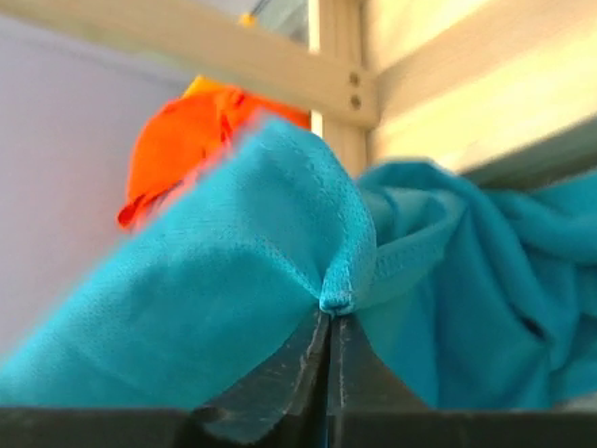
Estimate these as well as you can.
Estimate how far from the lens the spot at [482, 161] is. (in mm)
286 millimeters.

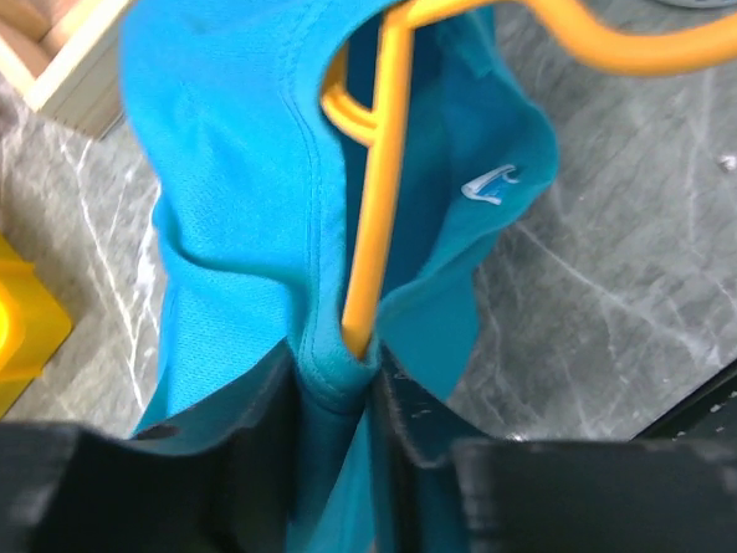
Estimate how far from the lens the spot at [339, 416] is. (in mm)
118 millimeters.

